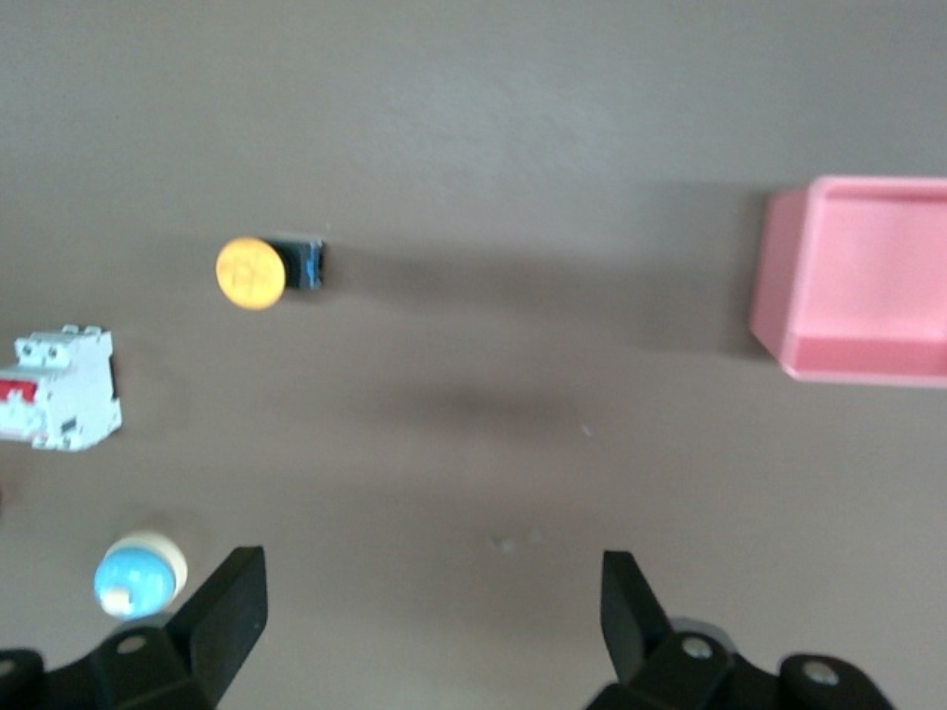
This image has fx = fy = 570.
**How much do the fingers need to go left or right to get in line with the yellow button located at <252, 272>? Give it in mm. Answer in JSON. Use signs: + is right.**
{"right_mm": -111}

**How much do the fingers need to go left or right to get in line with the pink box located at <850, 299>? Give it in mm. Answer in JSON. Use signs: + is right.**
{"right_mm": 258}

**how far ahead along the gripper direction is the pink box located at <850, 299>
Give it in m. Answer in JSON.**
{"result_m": 0.217}

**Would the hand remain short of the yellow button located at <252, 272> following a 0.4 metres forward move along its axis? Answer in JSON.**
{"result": false}

